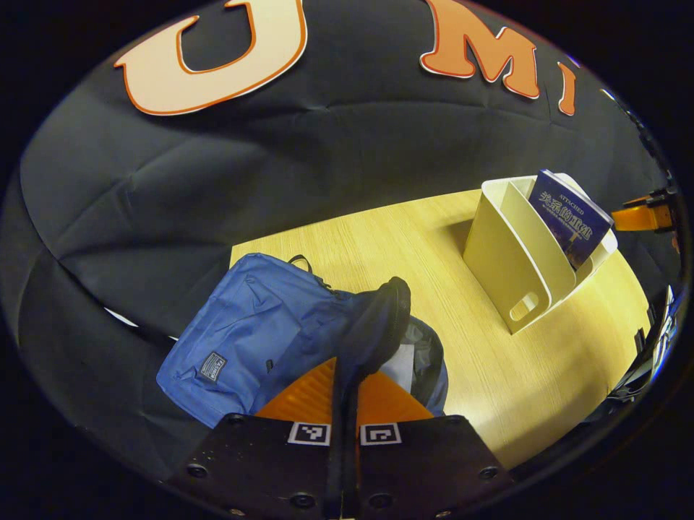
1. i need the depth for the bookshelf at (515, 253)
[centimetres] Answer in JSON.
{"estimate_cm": 29.3}
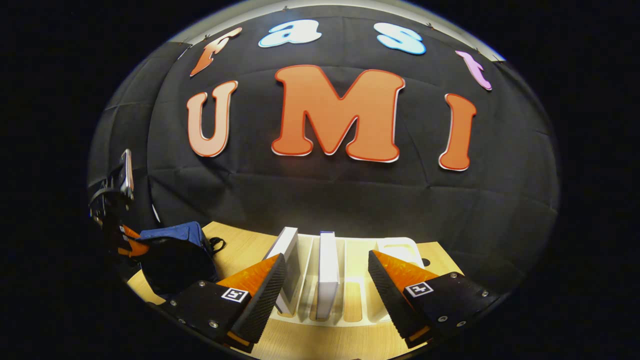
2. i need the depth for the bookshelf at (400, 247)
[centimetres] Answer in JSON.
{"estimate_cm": 33.0}
